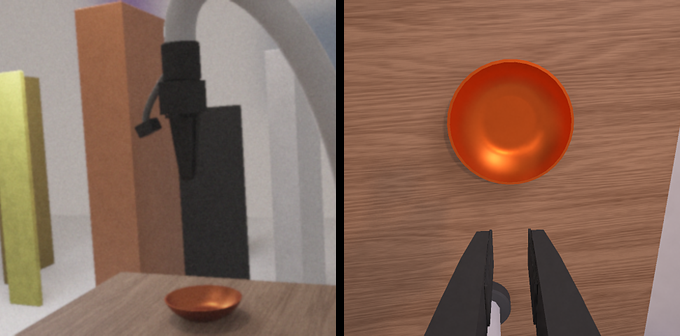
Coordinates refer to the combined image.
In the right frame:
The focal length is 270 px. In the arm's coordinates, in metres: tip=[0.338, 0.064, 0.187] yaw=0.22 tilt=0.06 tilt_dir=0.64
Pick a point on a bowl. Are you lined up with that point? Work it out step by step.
Bowl: pixel (510, 121)
Spot straight below the gripper: (496, 115)
Offset right in the image: about 0.017 m
Offset up in the image: about -0.008 m
Image right, in the arm's axes = (cos(yaw), sin(yaw)) = (cos(0.22), sin(0.22)) = (0.976, 0.218)
Image up, in the arm's axes = (-sin(yaw), cos(yaw)) = (-0.218, 0.976)
Move = offset right * image right + offset up * image up = 0.017 * (0.976, 0.218) + (-0.008) * (-0.218, 0.976) = (0.018, -0.004) m
Target = tip + move = (0.338, 0.064) + (0.018, -0.004) = (0.356, 0.060) m
Length of the move = sqrt(0.018^2 + (-0.004)^2) = 0.018 m
Lined up (within 0.02 m)? 0.018 < 0.02, so yes
